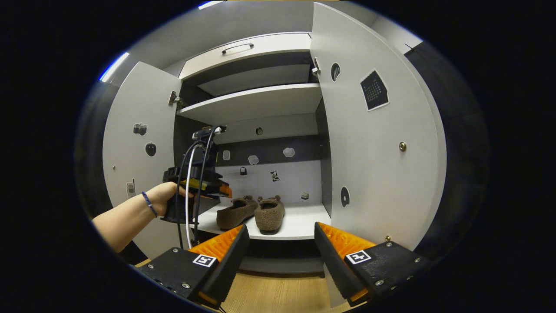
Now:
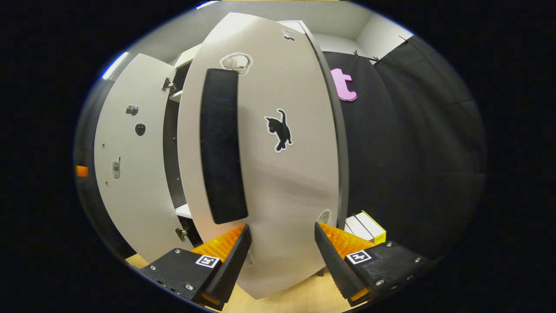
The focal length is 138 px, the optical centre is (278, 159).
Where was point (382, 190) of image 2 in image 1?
hidden
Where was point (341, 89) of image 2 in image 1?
hidden
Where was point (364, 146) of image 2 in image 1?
hidden
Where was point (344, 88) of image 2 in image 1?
hidden
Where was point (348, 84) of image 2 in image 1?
hidden
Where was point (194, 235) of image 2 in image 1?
hidden
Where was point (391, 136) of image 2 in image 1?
hidden
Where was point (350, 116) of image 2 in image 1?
hidden
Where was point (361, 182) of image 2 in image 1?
hidden
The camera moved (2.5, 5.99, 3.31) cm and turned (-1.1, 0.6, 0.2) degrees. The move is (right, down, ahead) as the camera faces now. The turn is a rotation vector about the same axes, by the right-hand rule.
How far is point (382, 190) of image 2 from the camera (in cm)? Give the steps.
In image 1: hidden, so can't triangulate
Depth by eye: about 54.2 cm
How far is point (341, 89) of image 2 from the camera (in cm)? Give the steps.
In image 1: hidden, so can't triangulate
Depth by eye: about 55.9 cm
